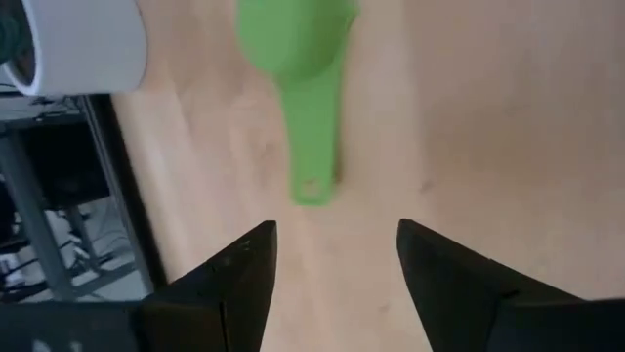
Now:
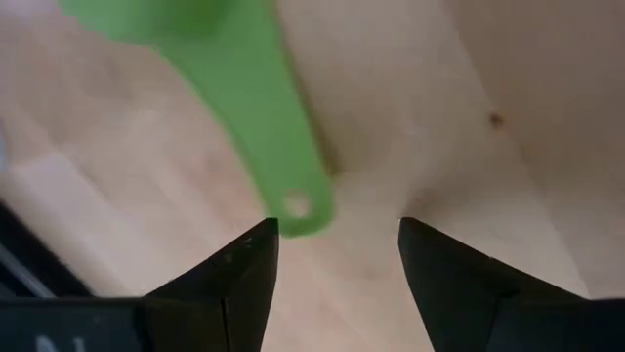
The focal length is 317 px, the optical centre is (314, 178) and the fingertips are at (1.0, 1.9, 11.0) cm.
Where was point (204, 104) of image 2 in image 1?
[281, 113]
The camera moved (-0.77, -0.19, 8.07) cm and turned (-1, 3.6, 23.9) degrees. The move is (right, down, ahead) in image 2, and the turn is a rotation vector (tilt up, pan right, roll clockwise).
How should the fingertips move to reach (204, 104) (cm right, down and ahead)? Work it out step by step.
Same point in image 1: (281, 113)
Lens distortion: small
With the camera's turn undone = (281, 113) rotated by (1, -3.6, -23.9) degrees = (236, 130)
Parallax in x = 236 − 204 = 32 px
Pixels from centre = 236 − 314 = -78 px
Depth = (focal length × move right − pixels from centre × move ahead) ÷ parallax = (317 × (-0.77) − (-78) × 8.07) ÷ 32 = (-244.09 − (-629.46)) ÷ 32 = 385.37 ÷ 32 = 12.0 cm
Right of the camera = (x − centre x) × depth ÷ focal length = (204 − 314) × 12.0 ÷ 317 = -4.2 cm
Down from the camera = (y − centre y) × depth ÷ focal length = (104 − 178) × 12.0 ÷ 317 = -2.8 cm
Offset = (right, down, depth) − fingertips = (-4.2, -2.8, 12.0) − (1.0, 1.9, 11.0) = (-5.2, -4.7, 1.0) cm
Between the fingers? no
